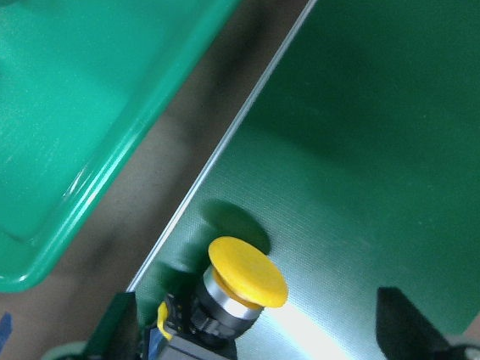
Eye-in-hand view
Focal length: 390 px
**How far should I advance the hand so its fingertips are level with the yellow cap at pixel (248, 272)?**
~9mm

